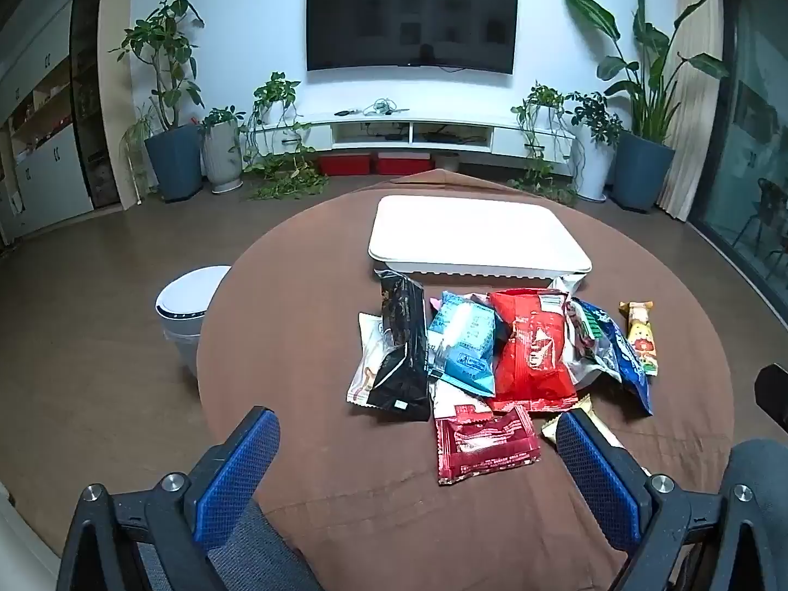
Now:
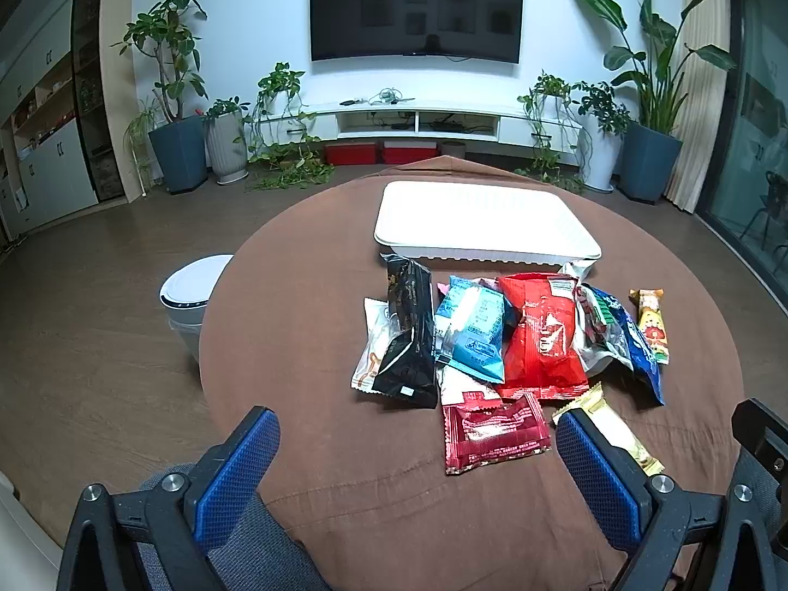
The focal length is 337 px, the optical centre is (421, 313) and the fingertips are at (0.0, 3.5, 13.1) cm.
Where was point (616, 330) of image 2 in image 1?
[604, 343]
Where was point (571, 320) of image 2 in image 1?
[560, 334]
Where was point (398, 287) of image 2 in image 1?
[392, 303]
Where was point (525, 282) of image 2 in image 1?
[515, 298]
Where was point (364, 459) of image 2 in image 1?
[359, 471]
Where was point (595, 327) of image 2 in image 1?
[583, 341]
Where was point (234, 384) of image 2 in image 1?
[230, 394]
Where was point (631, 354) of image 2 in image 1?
[619, 367]
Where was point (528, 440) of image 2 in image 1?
[517, 451]
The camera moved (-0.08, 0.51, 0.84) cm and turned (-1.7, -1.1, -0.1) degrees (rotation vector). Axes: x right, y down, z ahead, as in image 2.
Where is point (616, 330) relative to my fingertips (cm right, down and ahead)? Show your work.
Match in image 1: (604, 343)
Lens distortion: too large to triangulate
Estimated depth ≈ 26.2 cm
Right of the camera ≈ 17.2 cm
Down from the camera ≈ 1.5 cm
From the fingertips = (right, down, depth) - fingertips = (17.2, 1.5, 26.2) - (0.0, 3.5, 13.1) = (17.2, -2.0, 13.1) cm
Between the fingers? no
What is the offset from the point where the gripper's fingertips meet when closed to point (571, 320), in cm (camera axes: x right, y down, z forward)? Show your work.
Match in image 1: (560, 334)
Lens distortion: small
Corrected for the turn = (560, 334) rotated by (1.7, 1.1, 0.1) degrees = (567, 324)
Disparity in x = 567 - 571 = -4 px, too small to triangulate
Estimated depth ≈ 27.0 cm
Right of the camera ≈ 12.9 cm
Down from the camera ≈ 0.6 cm
From the fingertips = (right, down, depth) - fingertips = (12.9, 0.6, 27.0) - (0.0, 3.5, 13.1) = (12.9, -2.9, 13.9) cm
Between the fingers? no
